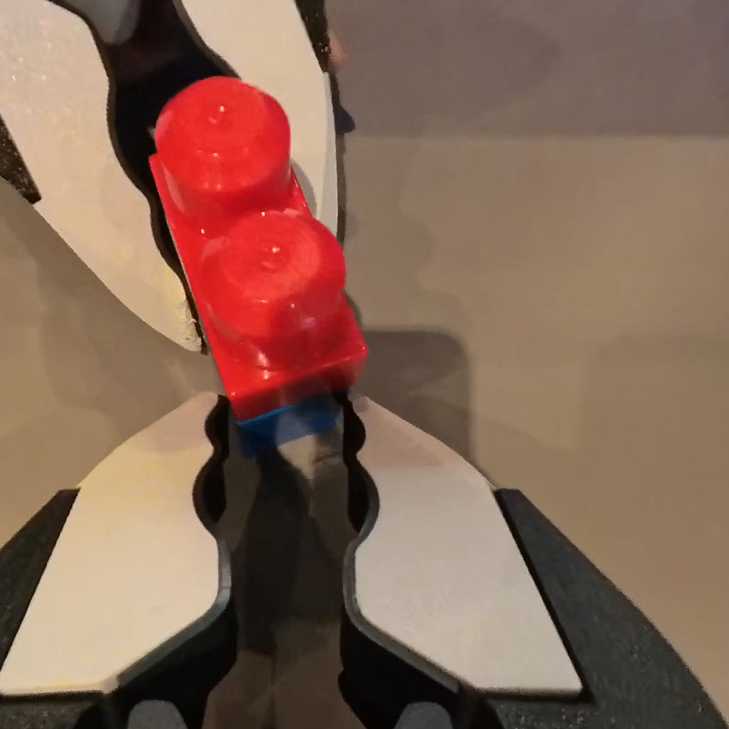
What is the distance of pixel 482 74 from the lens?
231mm

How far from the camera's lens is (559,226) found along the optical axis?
208 millimetres

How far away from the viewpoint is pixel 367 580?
72 mm

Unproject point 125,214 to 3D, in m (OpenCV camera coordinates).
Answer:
(-0.061, -0.036, 0.130)

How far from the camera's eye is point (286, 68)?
0.466 feet

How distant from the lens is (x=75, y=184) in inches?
4.87

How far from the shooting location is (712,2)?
0.264 metres

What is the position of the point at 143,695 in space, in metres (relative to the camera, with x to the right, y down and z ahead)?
(-0.027, 0.041, 0.055)

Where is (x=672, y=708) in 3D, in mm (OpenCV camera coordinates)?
(35, 40, 60)

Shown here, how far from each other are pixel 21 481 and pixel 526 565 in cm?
14.2

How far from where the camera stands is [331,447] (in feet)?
0.527

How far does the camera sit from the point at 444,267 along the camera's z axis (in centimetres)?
19.3

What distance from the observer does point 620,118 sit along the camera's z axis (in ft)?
0.761
